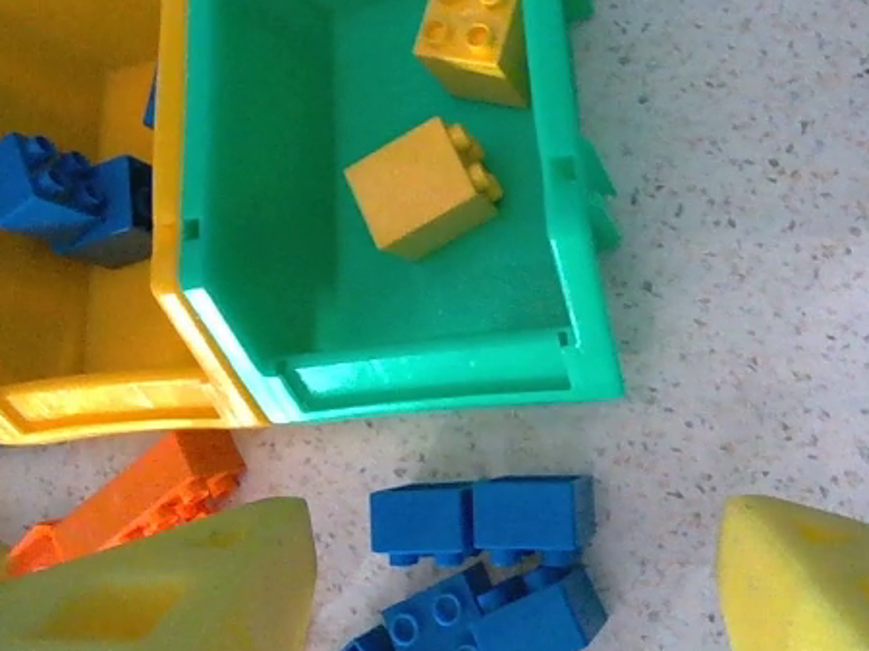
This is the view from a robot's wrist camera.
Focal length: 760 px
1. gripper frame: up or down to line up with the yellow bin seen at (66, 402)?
down
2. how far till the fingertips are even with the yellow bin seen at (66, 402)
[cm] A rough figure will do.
15 centimeters
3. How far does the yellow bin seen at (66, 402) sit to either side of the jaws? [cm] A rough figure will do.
16 centimeters to the left
